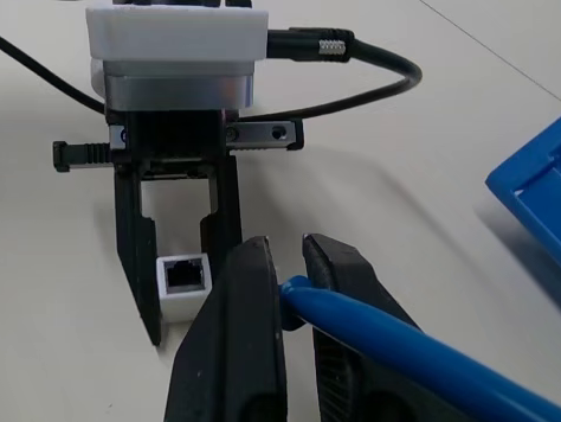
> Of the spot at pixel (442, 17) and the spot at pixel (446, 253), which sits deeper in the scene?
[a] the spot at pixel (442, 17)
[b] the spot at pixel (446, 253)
a
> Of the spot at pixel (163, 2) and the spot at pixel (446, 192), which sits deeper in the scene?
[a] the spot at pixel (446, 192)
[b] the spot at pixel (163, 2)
a
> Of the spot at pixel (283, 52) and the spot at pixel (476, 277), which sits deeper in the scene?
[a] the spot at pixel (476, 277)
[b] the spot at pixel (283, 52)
a
